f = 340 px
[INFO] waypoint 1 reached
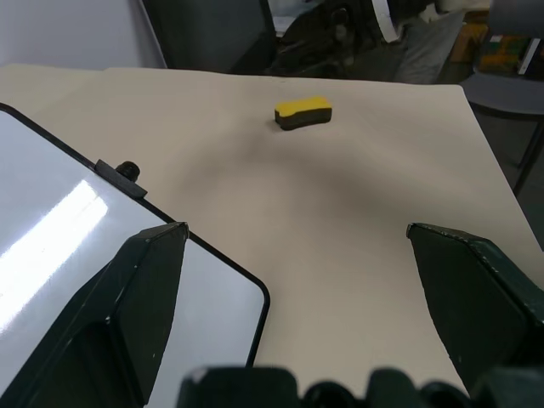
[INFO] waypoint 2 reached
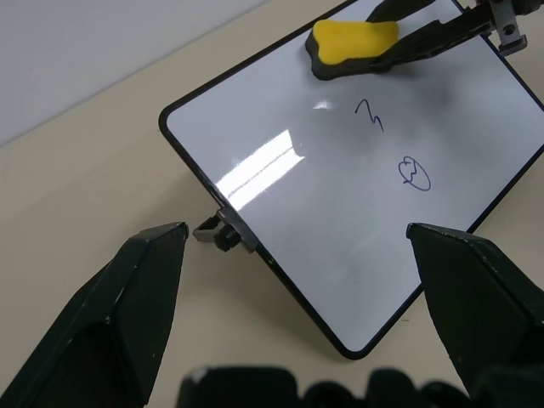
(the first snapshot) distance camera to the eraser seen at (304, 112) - 438 mm
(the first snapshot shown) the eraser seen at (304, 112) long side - 77 mm
